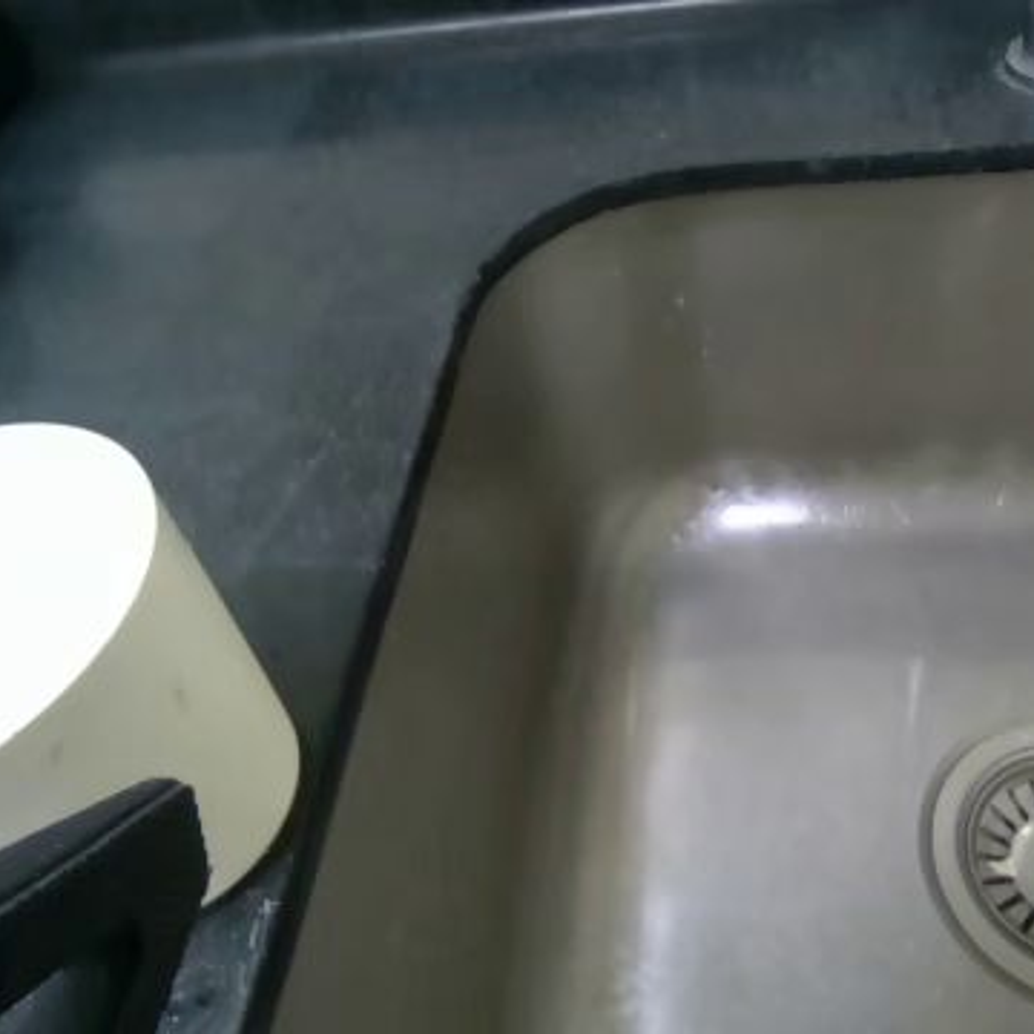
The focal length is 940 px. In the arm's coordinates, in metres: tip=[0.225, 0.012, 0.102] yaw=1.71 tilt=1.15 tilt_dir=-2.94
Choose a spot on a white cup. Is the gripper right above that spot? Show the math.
White cup: pixel (1, 664)
Spot straight below the gripper: (727, 1003)
Offset right in the image ≈ -0.101 m
Offset up in the image ≈ 0.029 m
Image right, in the arm's axes = (cos(yaw), sin(yaw)) = (cos(1.71), sin(1.71)) = (-0.139, 0.990)
Image up, in the arm's axes = (-sin(yaw), cos(yaw)) = (-0.990, -0.139)
Move = offset right × image right + offset up × image up = -0.101 × (-0.139, 0.990) + 0.029 × (-0.990, -0.139) = (-0.015, -0.104) m
Target = tip + move = (0.225, 0.012) + (-0.015, -0.104) = (0.210, -0.092) m
Length of the move = √((-0.015)² + (-0.104)²) = 0.105 m
Lined up (within 0.02 m)? 0.105 ≥ 0.02, so no
